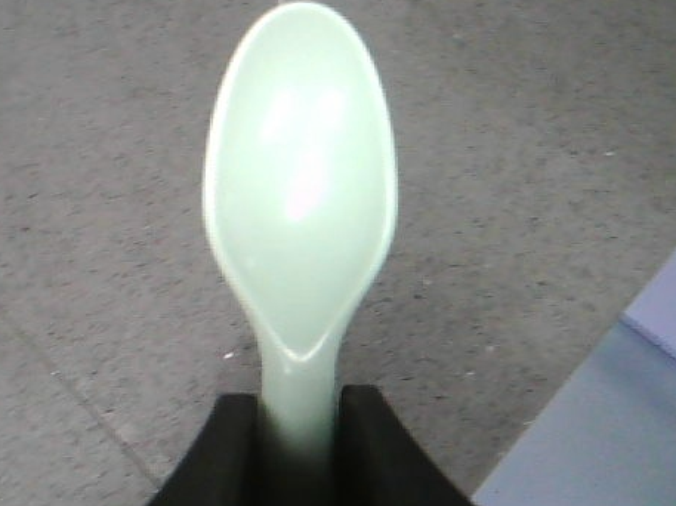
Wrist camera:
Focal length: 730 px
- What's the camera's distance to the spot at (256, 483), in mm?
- 114 millimetres
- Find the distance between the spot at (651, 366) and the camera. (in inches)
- 50.3 inches
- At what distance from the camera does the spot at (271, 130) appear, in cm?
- 13.8 centimetres
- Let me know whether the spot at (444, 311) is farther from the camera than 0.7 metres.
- no
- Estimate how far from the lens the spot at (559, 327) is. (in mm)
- 427 millimetres
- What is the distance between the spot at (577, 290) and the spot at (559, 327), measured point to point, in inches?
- 1.1 inches
